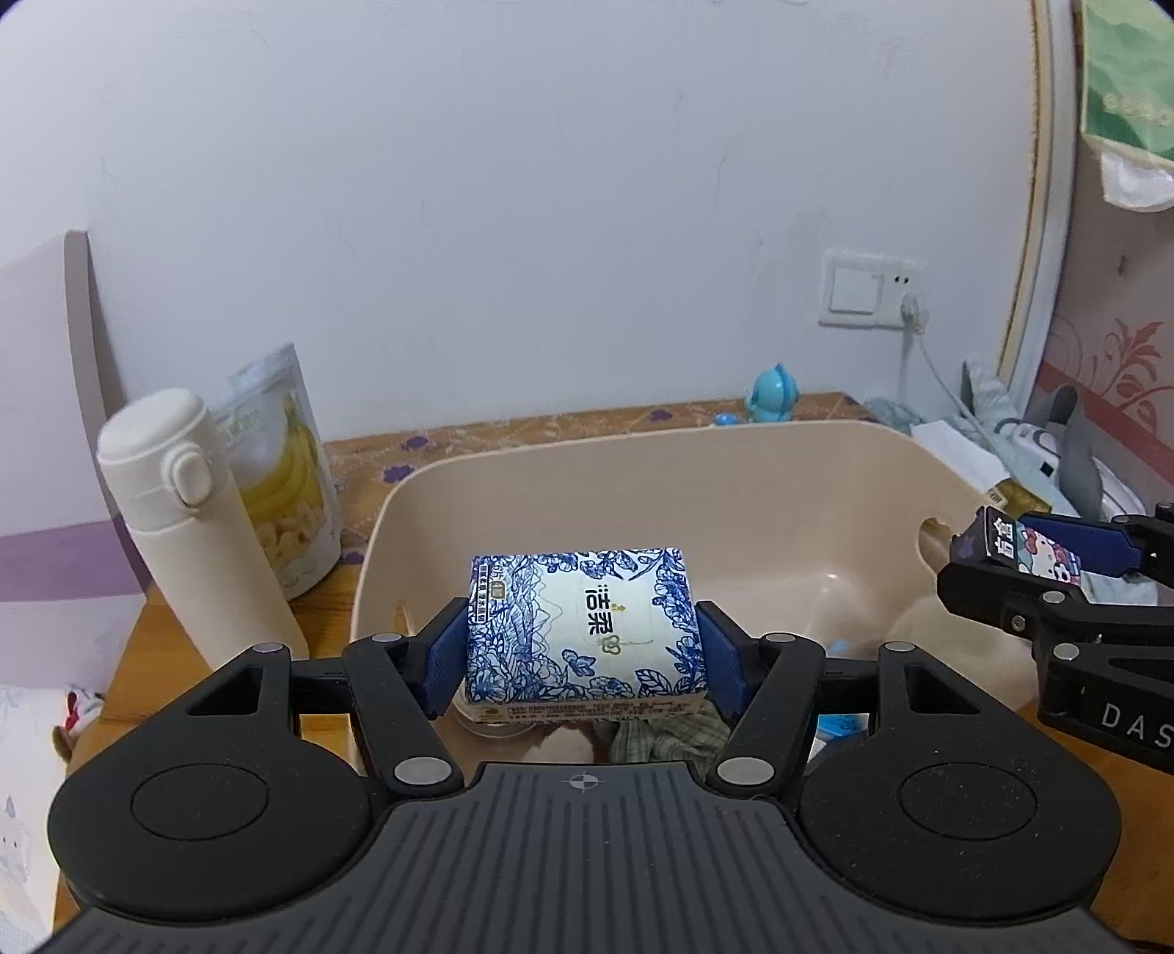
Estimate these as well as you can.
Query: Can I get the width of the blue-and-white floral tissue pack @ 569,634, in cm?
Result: 6 cm, roughly.
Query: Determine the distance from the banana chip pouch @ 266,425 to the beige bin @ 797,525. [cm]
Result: approx 35 cm
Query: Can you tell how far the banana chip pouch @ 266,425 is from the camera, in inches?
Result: Close to 12 in.
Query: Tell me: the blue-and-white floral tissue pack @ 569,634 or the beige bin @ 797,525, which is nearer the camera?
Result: The blue-and-white floral tissue pack is nearer the lens.
